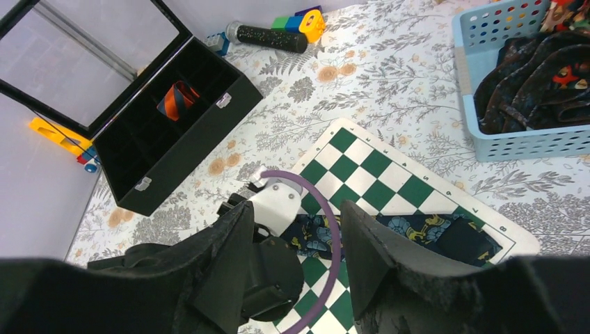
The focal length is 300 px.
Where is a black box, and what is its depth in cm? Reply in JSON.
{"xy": [152, 149], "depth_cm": 63.4}
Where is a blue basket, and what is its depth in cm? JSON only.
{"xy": [486, 24], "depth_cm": 43.0}
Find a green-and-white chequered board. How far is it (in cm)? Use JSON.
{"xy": [359, 170], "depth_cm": 47.6}
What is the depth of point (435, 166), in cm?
43.1
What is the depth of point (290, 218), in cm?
33.4
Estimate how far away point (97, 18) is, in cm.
72.5
